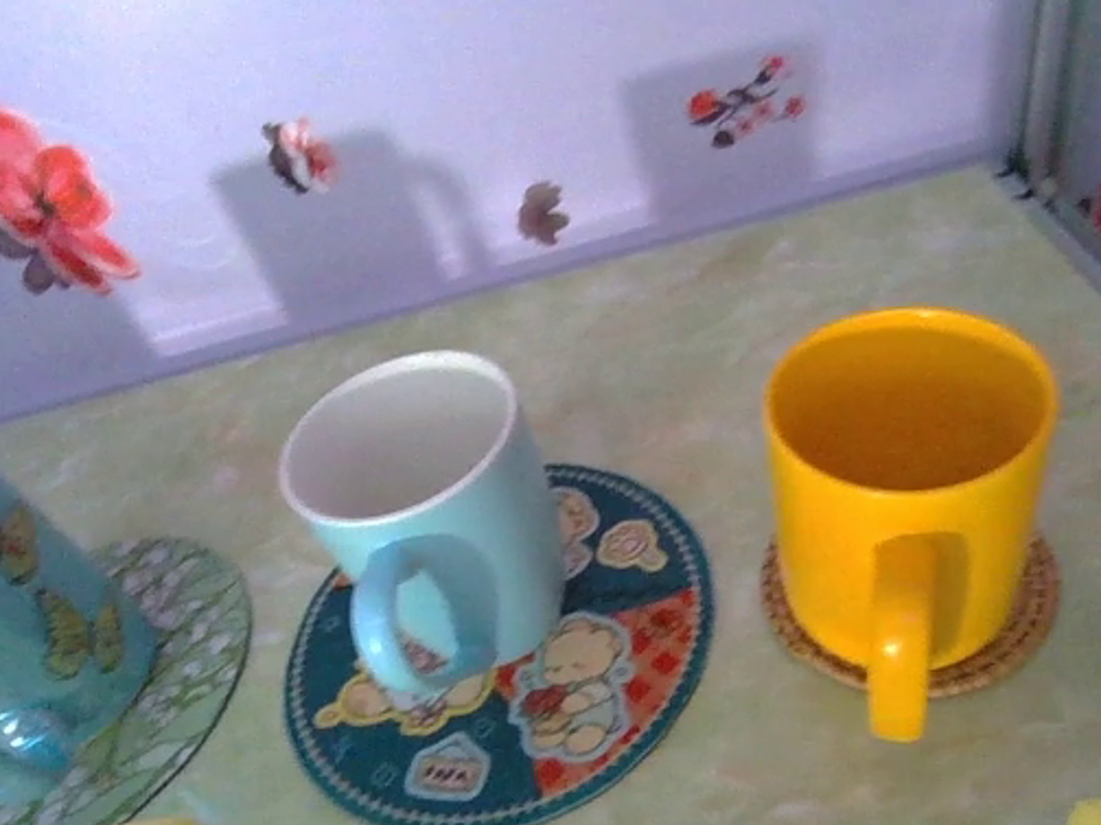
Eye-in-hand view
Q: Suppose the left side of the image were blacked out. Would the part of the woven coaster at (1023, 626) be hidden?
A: No.
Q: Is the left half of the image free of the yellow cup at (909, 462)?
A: Yes.
